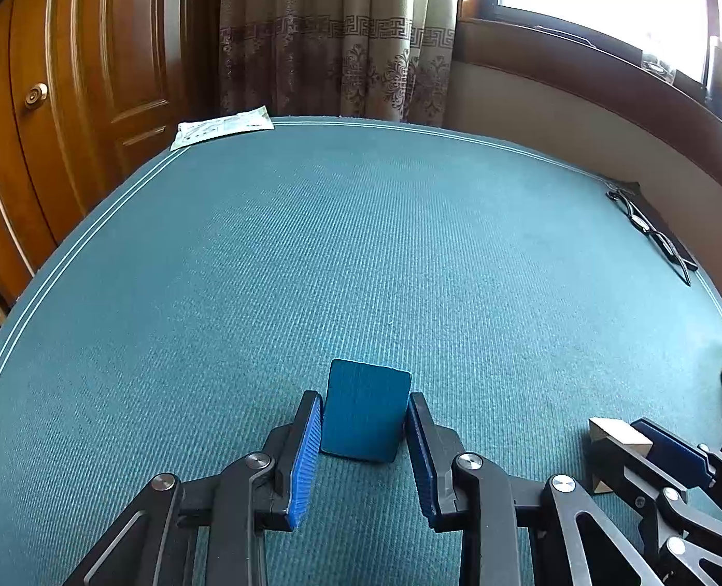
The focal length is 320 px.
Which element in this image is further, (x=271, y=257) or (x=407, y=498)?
(x=271, y=257)

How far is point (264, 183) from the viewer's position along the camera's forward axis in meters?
0.264

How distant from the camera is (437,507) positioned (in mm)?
61

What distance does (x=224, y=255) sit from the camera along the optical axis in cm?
19.2

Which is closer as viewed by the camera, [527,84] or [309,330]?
[309,330]

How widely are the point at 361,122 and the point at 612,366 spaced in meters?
0.416

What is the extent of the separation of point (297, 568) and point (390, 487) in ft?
0.156

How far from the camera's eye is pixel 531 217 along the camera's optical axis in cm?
25.4

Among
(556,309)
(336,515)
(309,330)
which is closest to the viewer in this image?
(336,515)

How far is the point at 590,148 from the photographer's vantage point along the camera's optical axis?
1.436 feet

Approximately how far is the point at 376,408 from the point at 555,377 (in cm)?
10.3

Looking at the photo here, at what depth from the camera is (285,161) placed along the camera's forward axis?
0.300 m

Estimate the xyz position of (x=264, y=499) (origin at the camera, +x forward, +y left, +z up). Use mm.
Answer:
(63, 24, -50)

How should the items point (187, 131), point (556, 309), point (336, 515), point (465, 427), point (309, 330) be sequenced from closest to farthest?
point (336, 515) < point (465, 427) < point (309, 330) < point (556, 309) < point (187, 131)

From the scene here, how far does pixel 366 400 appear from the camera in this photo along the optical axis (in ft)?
0.354

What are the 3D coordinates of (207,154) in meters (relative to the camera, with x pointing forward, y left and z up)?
(0.323, 0.182, 0.169)

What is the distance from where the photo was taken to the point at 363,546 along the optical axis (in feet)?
0.284

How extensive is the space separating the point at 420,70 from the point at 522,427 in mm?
684

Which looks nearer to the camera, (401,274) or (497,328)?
(497,328)

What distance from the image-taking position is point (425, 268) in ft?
0.632

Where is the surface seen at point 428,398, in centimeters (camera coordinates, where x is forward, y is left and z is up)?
(13.2, -3.0, -4.6)

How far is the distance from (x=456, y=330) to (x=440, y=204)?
0.132 meters

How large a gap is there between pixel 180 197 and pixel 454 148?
0.316 meters
